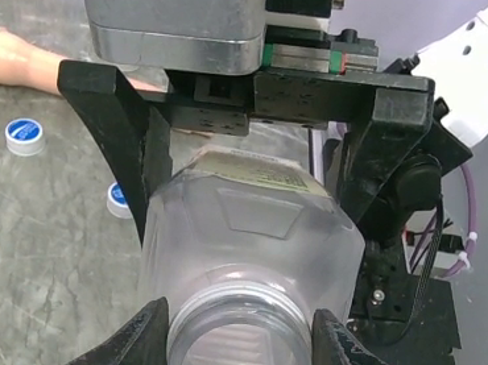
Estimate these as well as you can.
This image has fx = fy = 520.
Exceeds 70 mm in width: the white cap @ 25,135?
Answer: No.
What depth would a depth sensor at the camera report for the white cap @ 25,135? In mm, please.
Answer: 431
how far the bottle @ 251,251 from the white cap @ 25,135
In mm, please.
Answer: 352
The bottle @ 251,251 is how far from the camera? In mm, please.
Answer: 158
